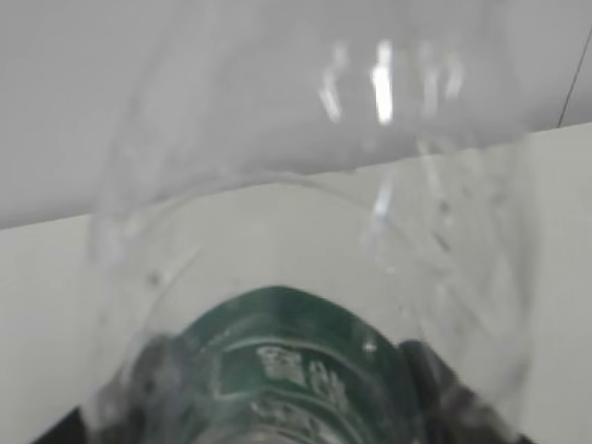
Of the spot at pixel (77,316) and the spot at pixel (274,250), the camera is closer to the spot at pixel (77,316).
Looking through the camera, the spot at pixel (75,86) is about 0.256 m away.
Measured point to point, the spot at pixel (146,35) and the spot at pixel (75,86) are 0.038 m apart.
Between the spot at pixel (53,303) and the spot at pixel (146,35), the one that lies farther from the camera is the spot at pixel (146,35).
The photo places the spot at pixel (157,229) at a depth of 0.273 m.
